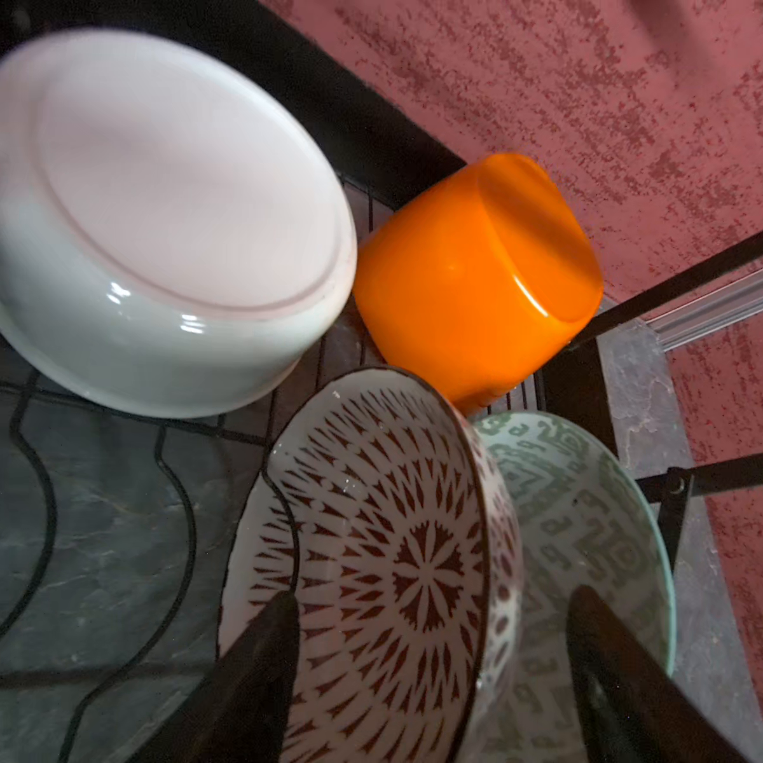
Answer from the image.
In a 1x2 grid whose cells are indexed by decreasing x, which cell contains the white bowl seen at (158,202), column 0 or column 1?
column 1
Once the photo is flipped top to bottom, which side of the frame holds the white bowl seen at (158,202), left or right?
left
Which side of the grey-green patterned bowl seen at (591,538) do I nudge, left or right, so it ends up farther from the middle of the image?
left
